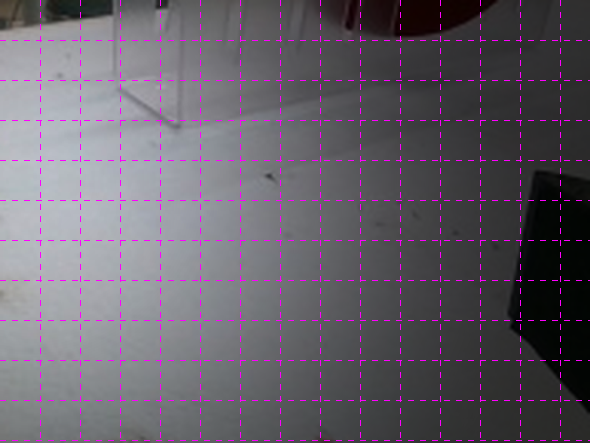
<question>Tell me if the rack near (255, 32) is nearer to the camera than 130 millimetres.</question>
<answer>No</answer>
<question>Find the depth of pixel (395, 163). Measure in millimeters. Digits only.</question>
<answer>309</answer>
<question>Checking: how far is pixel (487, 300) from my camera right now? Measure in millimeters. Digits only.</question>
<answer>232</answer>
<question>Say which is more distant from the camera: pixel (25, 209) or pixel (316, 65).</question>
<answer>pixel (316, 65)</answer>
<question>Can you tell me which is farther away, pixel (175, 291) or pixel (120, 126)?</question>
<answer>pixel (120, 126)</answer>
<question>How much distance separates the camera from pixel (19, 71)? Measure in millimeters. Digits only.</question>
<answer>358</answer>
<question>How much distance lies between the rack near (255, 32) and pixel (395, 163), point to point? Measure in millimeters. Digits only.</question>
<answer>90</answer>
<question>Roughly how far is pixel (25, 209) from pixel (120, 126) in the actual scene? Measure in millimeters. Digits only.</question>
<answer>83</answer>
